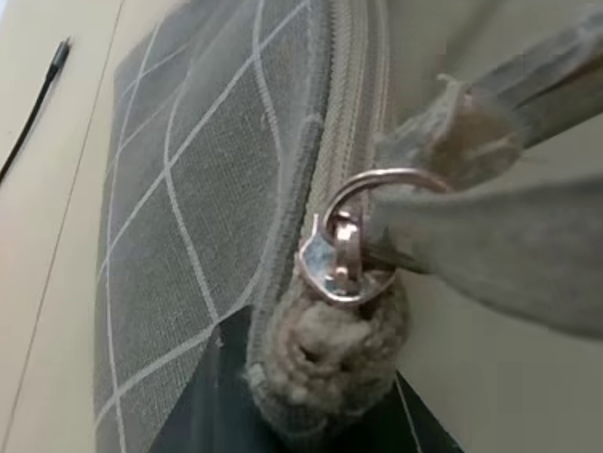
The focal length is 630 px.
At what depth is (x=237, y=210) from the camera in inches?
4.84

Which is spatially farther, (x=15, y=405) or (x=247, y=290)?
(x=15, y=405)

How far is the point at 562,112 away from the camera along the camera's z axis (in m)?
0.066

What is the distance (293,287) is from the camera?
70 millimetres

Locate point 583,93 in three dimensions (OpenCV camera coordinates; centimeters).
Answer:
(2.7, -1.3, 6.5)

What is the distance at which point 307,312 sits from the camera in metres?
0.064

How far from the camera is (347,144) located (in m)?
0.099

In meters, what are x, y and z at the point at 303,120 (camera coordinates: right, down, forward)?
(0.000, -0.018, 0.108)

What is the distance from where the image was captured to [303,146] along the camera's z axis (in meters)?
0.103

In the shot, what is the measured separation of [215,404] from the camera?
6.5 cm

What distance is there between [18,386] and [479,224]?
9.96 inches

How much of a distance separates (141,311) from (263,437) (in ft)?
0.258

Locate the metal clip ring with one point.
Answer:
(352, 234)

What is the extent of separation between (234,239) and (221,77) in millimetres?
50

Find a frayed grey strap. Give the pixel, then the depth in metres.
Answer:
(560,229), 0.055 metres

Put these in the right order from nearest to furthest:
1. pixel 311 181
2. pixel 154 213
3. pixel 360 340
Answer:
1. pixel 360 340
2. pixel 311 181
3. pixel 154 213

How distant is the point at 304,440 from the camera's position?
63 millimetres

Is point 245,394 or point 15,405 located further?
point 15,405

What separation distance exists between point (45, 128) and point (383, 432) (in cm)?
36.7
